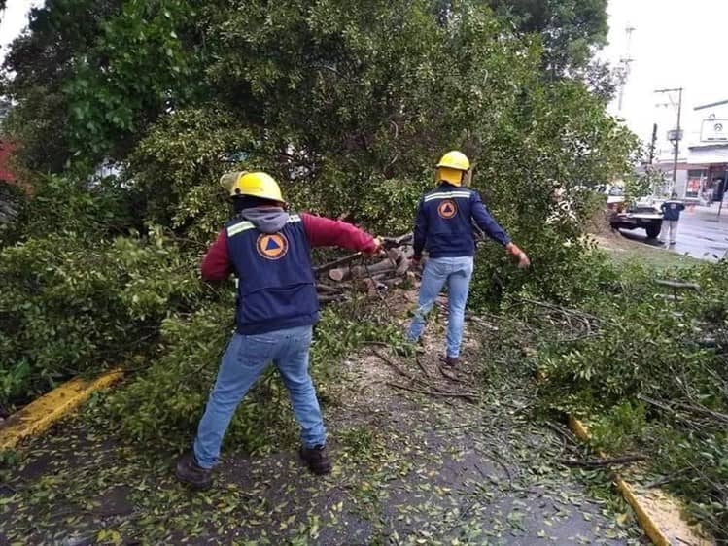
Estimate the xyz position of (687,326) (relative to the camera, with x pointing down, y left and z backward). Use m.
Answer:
(0.41, -2.47, -4.37)

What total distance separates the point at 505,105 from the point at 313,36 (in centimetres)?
251

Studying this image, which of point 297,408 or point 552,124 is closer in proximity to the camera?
point 297,408

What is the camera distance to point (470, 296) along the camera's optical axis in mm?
6694

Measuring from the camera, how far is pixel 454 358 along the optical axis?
4.88 meters

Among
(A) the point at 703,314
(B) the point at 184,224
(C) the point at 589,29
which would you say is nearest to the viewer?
(A) the point at 703,314

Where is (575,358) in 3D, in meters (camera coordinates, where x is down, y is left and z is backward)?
(0.63, -1.56, -4.21)

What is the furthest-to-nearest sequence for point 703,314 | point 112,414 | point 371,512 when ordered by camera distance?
point 703,314, point 112,414, point 371,512

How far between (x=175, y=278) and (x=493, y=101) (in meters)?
4.51

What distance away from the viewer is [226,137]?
6220 millimetres

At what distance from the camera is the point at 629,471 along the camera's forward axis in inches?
128

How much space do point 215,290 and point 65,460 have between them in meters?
1.64

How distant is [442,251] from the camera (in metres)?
4.79

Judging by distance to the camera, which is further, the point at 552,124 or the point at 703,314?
the point at 552,124

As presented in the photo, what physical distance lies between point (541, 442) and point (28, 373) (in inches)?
145

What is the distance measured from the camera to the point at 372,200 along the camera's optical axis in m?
6.66

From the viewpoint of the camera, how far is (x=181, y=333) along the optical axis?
143 inches

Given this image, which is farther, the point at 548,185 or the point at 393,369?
the point at 548,185

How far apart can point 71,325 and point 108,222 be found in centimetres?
205

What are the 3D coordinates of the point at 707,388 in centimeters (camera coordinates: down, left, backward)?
(81, -242, -404)

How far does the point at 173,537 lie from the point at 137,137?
5191 mm

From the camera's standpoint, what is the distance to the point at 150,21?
622 centimetres

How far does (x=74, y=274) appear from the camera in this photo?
4197mm
